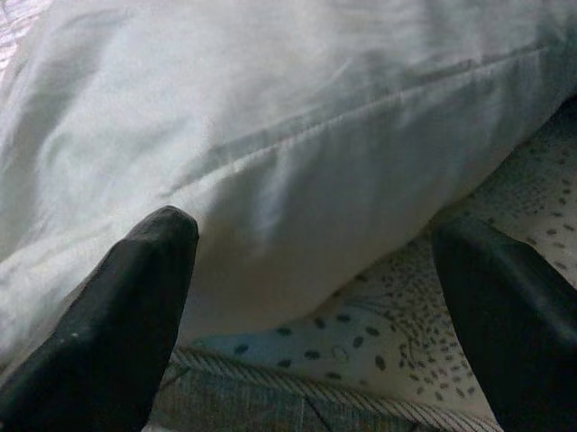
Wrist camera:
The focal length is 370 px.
Pixel [406, 179] has a depth from the camera of 16.8 centimeters.
Between pixel [400, 139] and pixel [279, 401], the nearer to the camera turns out to be pixel [400, 139].
Measured from the camera, the farther of pixel [469, 74] and pixel [145, 155] is pixel [469, 74].
The estimated depth of pixel [343, 303] from the camera is 24.3 centimeters.
The distance from the camera to pixel [264, 359] comes out to 22.2 centimeters.
The segment joining pixel [145, 155] and pixel [400, 139] has a length of 10.4 centimeters.
